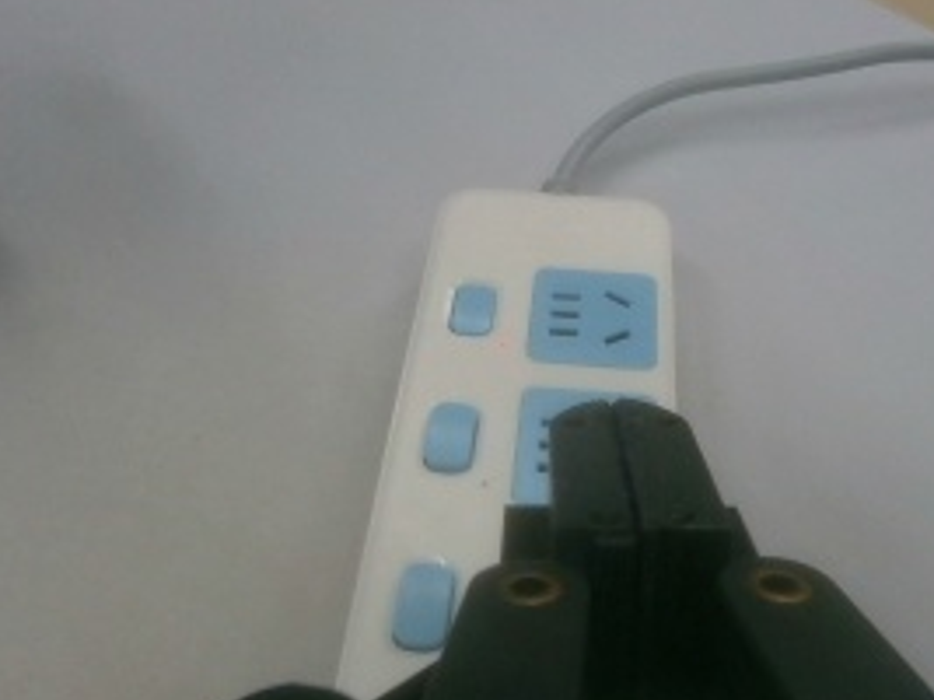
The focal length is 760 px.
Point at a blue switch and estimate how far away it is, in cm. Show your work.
Pixel: (425, 593)
Edge pixels: (423, 561), (423, 649)
Size in pixels = 649 − 561 = 88 px
Real size ≈ 1.8 cm
Depth = focal length × real size / size in pixels = 760 × 1.8 / 88 = 15.5 cm
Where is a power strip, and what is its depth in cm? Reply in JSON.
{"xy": [543, 327], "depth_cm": 20.0}
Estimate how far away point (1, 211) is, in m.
0.258
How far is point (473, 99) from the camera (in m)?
0.300
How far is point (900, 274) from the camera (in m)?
0.257
